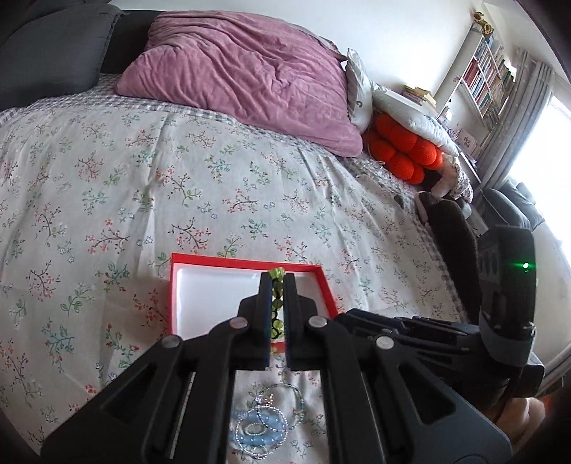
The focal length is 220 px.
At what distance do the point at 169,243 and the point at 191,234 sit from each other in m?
0.033

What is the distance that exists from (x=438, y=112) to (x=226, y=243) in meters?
1.759

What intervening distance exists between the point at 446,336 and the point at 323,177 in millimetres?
415

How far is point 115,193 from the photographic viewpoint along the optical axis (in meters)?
0.255

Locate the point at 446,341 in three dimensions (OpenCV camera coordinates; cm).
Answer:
(13.8, 9.4, 11.8)

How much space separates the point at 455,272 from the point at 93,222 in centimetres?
74.6

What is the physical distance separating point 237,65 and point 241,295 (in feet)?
1.950

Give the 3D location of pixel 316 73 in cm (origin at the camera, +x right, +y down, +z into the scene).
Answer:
(13.9, -52.4, 62.2)

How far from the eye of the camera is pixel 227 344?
65 mm

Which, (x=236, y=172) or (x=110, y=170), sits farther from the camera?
(x=236, y=172)

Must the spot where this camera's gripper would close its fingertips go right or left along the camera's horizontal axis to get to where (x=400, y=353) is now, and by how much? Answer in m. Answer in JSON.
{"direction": "right", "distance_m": 0.042}

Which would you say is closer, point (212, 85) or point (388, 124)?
point (212, 85)

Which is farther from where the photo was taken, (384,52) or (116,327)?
(384,52)

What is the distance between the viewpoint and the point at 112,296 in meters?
0.173

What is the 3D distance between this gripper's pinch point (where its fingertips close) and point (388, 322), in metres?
0.105

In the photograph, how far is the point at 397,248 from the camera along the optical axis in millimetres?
472

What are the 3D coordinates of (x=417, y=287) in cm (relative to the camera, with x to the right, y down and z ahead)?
(31.3, 14.0, 39.8)

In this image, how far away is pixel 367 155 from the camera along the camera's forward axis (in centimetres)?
82.7

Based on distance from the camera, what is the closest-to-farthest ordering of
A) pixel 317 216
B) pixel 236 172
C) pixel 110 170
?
pixel 110 170, pixel 236 172, pixel 317 216

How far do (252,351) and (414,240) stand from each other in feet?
1.796

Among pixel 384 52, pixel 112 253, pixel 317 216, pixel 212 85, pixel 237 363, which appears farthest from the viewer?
pixel 384 52

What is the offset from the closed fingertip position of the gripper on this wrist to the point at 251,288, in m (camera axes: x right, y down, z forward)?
(-0.027, 0.034, 0.098)

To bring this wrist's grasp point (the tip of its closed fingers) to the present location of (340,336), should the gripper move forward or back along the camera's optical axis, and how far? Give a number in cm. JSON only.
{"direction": "back", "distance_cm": 6.1}

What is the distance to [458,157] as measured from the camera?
0.779 metres

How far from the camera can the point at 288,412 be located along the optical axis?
0.568 feet

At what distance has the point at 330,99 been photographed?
2.158 feet

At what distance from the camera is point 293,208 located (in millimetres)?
402
